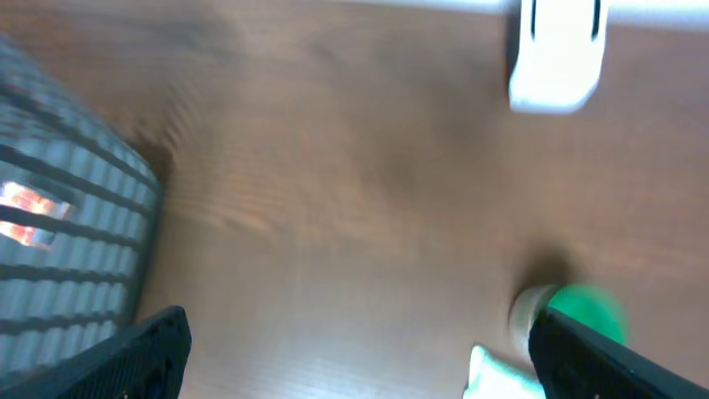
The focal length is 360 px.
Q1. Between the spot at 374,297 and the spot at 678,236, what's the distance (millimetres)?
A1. Just about 329mm.

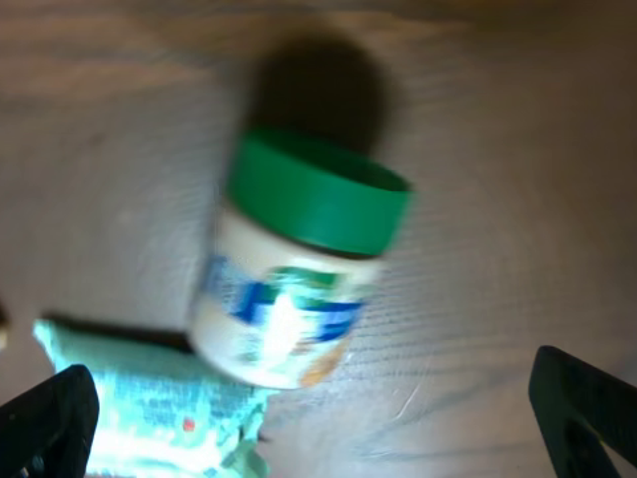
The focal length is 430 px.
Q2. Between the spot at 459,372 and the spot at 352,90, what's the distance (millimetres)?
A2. Just about 164mm.

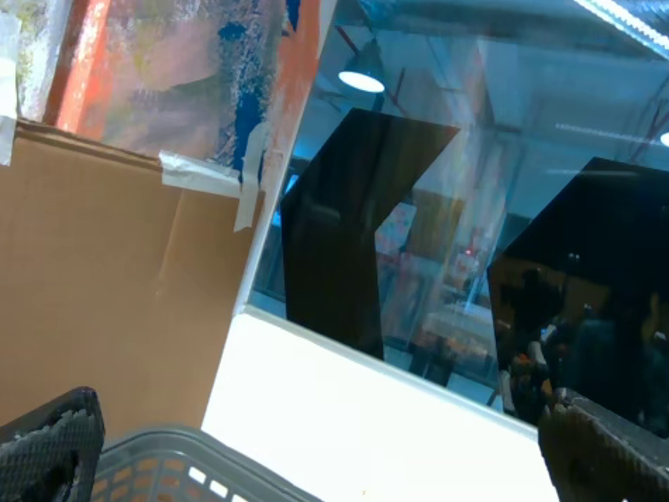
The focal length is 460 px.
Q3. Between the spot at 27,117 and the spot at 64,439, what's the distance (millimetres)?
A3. Just about 471mm.

